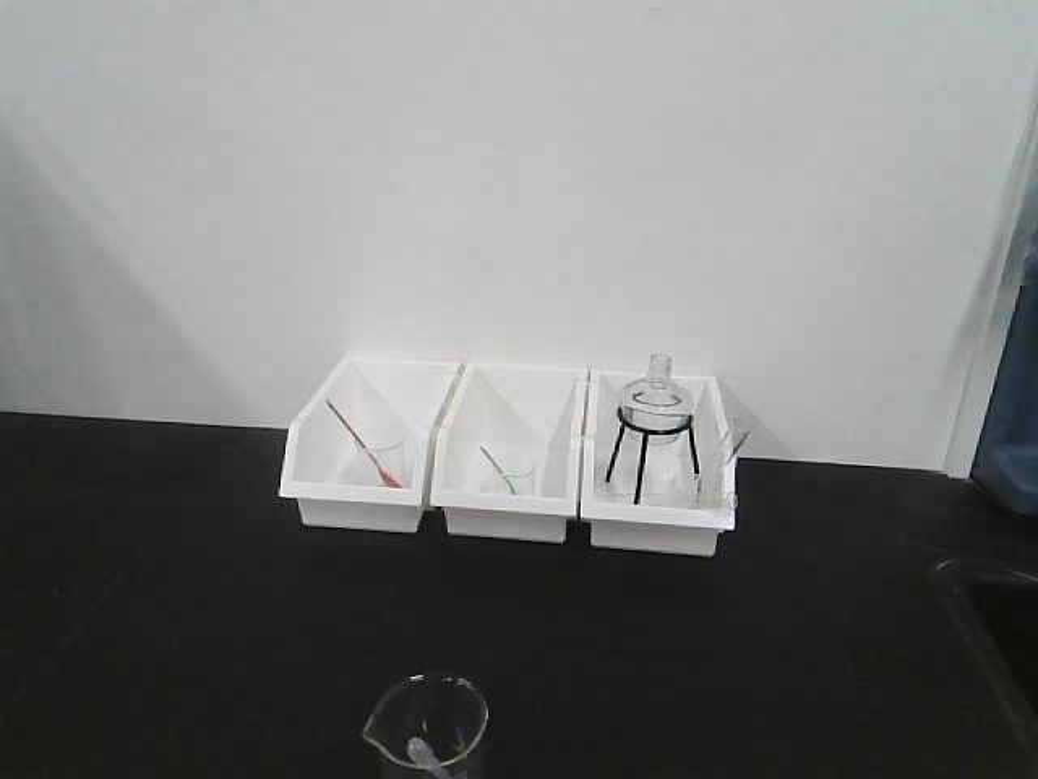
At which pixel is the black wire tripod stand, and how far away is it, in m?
(688, 421), 0.976 m
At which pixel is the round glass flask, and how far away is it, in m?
(656, 413), 0.881 m
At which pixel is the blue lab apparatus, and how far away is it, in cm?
(1006, 463), 92.4 cm
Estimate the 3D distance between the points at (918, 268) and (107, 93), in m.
0.955
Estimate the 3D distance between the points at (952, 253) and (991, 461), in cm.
24.8
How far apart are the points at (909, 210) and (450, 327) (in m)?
0.545
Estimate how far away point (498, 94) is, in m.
0.882
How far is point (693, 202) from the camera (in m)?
0.903
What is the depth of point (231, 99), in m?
0.924
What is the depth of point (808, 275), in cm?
92.2
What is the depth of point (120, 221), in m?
1.010
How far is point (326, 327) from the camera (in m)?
1.024
